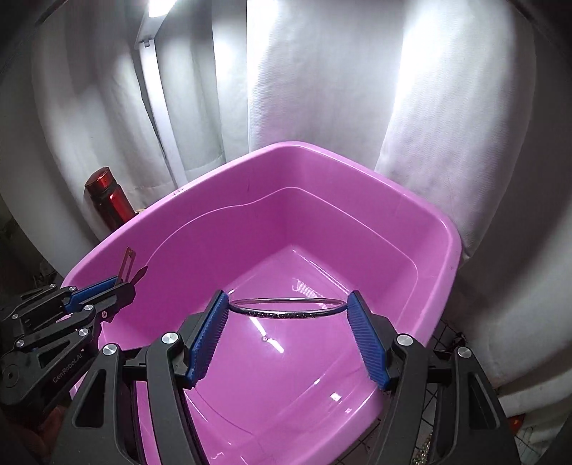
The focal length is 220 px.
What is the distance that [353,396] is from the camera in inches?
4.05

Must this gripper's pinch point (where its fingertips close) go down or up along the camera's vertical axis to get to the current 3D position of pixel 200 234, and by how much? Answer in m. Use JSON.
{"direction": "up", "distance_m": 0.048}

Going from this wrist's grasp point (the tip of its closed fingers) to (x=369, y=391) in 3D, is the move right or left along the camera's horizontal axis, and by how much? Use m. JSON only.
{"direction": "right", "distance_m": 0.043}

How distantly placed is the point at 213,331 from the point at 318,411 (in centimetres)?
22.9

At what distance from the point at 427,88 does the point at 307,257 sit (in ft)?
0.992

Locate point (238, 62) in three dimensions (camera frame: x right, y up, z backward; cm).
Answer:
(-8.6, 32.3, -28.4)

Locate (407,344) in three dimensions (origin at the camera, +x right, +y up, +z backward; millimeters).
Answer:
(46, -38, -69)

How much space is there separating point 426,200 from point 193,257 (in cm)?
27.6

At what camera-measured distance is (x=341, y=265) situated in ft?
1.060

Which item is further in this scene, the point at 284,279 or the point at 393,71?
the point at 284,279

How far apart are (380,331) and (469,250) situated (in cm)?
17.1

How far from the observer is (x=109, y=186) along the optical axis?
0.304 meters

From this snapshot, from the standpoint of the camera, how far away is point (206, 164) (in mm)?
480

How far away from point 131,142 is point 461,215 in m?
0.544

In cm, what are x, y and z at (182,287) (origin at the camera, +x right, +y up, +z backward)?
(-13.9, -5.7, -26.6)

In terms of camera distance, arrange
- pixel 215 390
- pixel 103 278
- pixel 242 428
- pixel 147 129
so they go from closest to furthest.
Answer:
pixel 103 278 < pixel 242 428 < pixel 215 390 < pixel 147 129

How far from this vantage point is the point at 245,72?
1.006ft

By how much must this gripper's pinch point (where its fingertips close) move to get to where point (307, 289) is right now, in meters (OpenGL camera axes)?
(0.031, -0.033, -0.206)

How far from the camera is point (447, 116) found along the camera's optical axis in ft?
0.390

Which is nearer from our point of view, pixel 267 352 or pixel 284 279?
pixel 267 352

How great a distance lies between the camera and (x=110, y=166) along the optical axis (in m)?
0.365

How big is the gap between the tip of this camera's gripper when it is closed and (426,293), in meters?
0.104

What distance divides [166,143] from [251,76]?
252mm

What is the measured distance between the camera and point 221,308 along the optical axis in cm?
10.4

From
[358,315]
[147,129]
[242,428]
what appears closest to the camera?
[358,315]

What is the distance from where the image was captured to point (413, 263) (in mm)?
216

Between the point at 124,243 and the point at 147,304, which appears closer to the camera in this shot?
the point at 124,243
